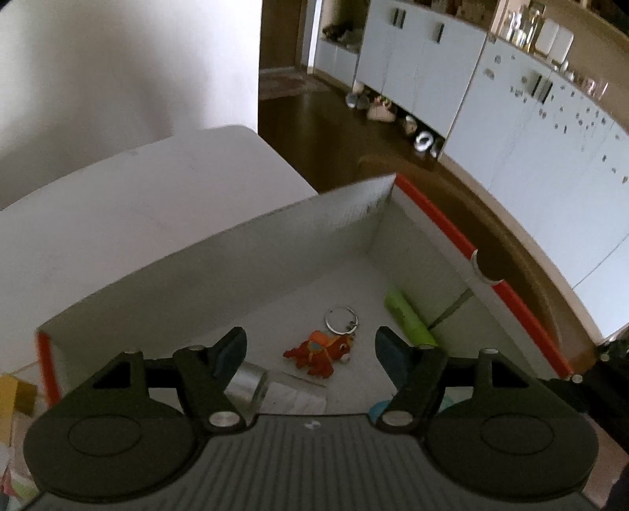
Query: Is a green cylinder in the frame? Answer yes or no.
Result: Yes
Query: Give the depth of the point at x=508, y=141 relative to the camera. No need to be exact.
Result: Around 122 cm
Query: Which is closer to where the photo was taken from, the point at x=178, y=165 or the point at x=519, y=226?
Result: The point at x=178, y=165
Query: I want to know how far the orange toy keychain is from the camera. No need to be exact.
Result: Around 22 cm
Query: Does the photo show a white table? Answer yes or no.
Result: Yes
